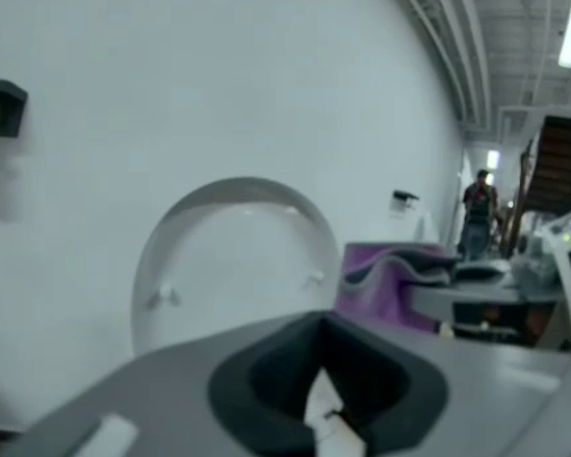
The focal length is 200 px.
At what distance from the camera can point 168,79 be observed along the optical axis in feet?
1.247

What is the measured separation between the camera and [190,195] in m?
0.235

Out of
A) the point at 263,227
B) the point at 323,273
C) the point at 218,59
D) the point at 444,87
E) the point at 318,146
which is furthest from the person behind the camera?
the point at 444,87

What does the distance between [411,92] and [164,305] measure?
5.519 ft

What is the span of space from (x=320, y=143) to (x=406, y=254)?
0.651m

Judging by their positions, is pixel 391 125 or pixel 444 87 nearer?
pixel 391 125

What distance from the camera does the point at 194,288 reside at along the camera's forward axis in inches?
10.92

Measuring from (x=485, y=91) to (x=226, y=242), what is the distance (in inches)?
110.88

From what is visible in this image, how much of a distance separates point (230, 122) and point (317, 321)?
54.9cm

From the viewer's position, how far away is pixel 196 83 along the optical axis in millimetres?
418

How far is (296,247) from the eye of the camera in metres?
0.359

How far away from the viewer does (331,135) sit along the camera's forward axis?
715mm

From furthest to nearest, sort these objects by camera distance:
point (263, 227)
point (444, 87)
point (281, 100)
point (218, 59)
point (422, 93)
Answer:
point (444, 87) → point (422, 93) → point (281, 100) → point (218, 59) → point (263, 227)

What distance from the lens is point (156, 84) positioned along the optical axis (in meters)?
0.371

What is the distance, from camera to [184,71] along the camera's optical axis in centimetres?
39.2

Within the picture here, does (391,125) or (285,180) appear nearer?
(285,180)

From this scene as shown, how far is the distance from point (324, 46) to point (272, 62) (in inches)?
10.90

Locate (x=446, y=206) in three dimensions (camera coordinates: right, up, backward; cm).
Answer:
(231.7, 29.1, -228.0)

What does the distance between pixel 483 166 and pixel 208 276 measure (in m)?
5.512

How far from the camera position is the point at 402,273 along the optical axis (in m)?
0.141

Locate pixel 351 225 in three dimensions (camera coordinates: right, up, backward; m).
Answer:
(0.316, 0.014, -0.922)

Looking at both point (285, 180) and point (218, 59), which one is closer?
point (218, 59)

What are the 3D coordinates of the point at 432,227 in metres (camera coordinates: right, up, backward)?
(1.327, -0.010, -1.501)
